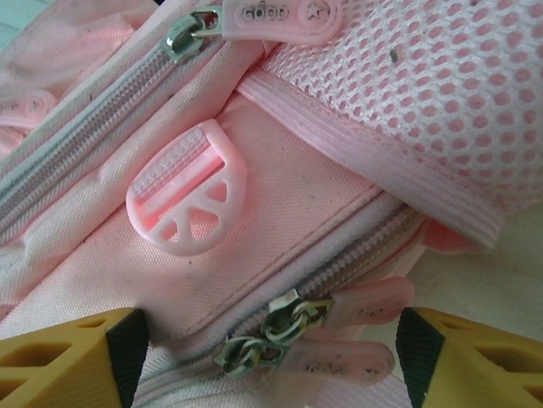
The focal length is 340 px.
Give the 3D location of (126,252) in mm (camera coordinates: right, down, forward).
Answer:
(-43, 15, 99)

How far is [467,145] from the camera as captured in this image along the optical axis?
2.96 inches

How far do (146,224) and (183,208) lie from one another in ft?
0.038

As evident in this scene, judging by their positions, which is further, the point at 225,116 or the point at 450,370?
the point at 225,116

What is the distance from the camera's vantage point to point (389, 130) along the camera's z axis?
8.2 centimetres

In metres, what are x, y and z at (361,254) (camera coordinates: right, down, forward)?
(0.023, 0.013, 0.085)

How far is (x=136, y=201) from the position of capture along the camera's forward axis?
9.4 centimetres

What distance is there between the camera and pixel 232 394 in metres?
0.091

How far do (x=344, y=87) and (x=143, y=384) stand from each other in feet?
0.326

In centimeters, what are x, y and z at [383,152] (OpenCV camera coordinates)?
(2.8, -1.2, 8.1)

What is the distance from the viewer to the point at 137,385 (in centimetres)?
9.4

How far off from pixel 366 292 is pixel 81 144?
0.298ft

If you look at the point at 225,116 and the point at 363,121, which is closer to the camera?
the point at 363,121

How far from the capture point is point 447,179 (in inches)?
3.07

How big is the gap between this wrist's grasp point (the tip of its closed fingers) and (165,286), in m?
0.032

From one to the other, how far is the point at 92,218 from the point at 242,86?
61mm

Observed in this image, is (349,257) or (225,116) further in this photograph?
(225,116)

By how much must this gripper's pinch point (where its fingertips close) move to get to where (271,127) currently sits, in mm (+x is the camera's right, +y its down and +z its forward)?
(0, -56, 5)

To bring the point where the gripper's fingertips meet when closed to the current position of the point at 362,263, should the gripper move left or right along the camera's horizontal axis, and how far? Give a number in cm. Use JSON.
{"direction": "right", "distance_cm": 2.3}

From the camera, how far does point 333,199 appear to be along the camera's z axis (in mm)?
87

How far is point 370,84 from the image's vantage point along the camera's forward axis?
8.5cm

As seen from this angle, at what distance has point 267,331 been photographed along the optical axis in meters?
0.084

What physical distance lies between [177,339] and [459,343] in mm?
69
